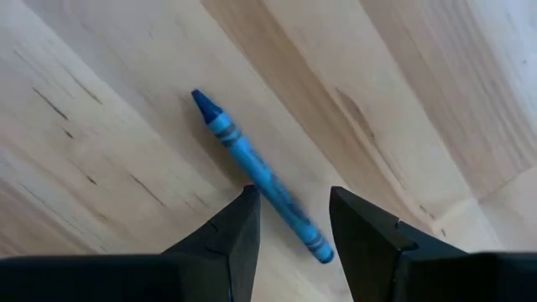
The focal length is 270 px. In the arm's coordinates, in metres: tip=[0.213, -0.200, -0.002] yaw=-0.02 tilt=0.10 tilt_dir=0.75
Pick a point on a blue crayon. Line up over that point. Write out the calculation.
Blue crayon: at (261, 178)
Spot straight below the gripper: (296, 187)
Offset right in the image ≈ -0.016 m
Offset up in the image ≈ 0.008 m
Image right, in the arm's axes = (cos(yaw), sin(yaw)) = (cos(-0.02), sin(-0.02)) = (1.000, -0.020)
Image up, in the arm's axes = (-sin(yaw), cos(yaw)) = (0.020, 1.000)
Move = offset right × image right + offset up × image up = -0.016 × (1.000, -0.020) + 0.008 × (0.020, 1.000) = (-0.016, 0.008) m
New position = tip + move = (0.213, -0.200) + (-0.016, 0.008) = (0.197, -0.192) m
Length of the move = √((-0.016)² + 0.008²) = 0.018 m
Lined up already (within 0.02 m)? 0.018 < 0.02, so yes
